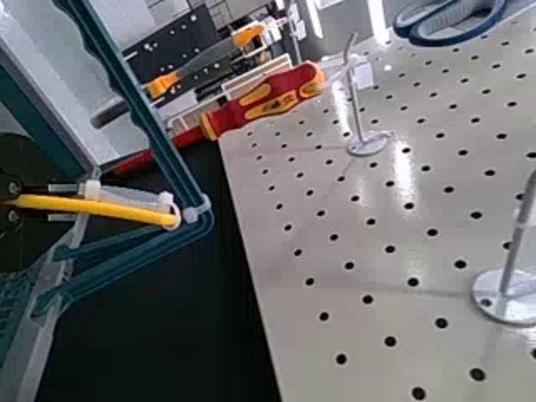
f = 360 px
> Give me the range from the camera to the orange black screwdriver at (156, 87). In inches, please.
16 inches.
